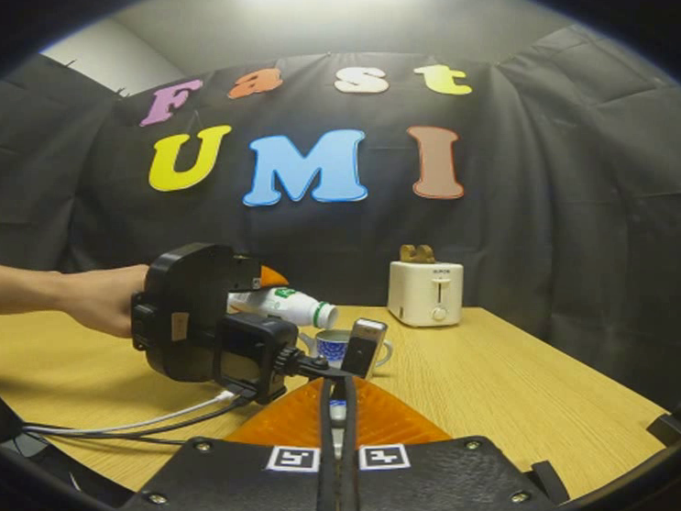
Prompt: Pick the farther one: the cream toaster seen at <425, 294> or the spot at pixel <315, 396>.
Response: the cream toaster seen at <425, 294>

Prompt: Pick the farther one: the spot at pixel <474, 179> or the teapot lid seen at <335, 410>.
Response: the spot at pixel <474, 179>

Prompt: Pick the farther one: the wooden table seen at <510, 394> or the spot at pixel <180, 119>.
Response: the spot at pixel <180, 119>

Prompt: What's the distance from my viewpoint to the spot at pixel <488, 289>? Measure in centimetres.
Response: 75.4 centimetres

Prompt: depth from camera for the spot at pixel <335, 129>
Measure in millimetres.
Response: 774 millimetres

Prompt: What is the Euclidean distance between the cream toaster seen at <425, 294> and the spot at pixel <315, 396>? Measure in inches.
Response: 19.6 inches

